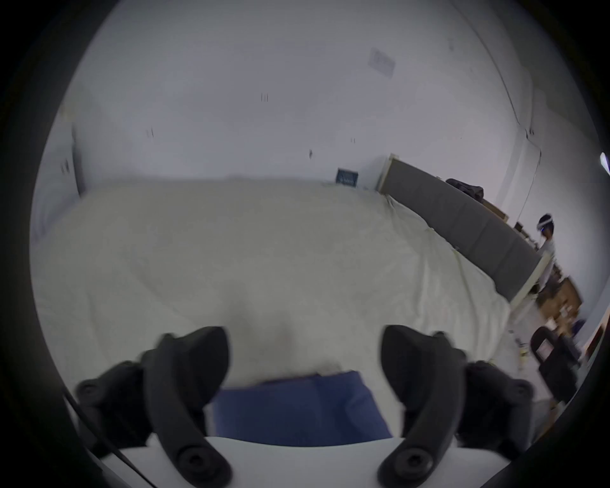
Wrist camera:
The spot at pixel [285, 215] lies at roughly six hundred forty-six millimetres from the camera.
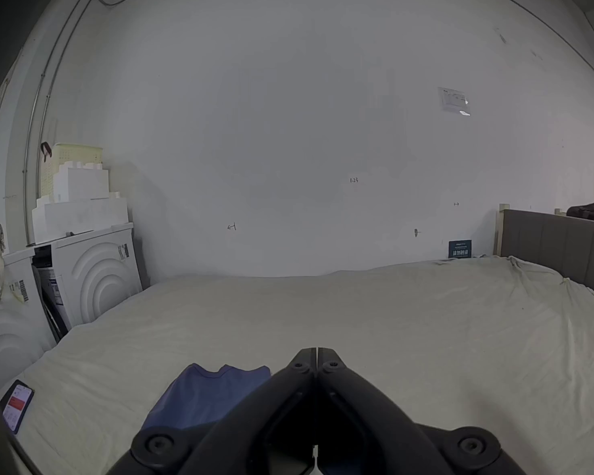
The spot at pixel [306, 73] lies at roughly one thousand twenty-three millimetres from the camera.
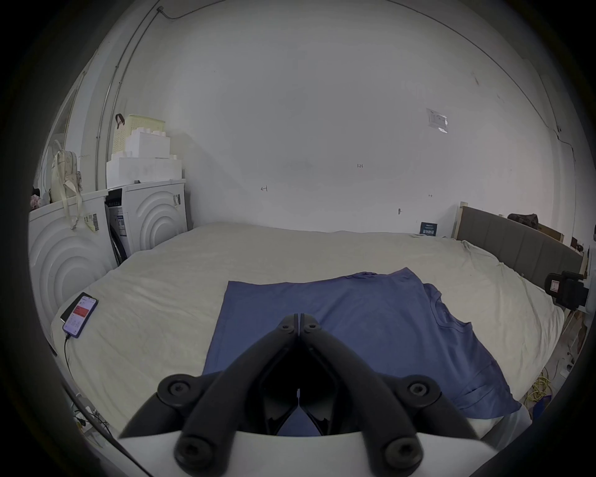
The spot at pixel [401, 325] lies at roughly three hundred forty-six millimetres from the camera.
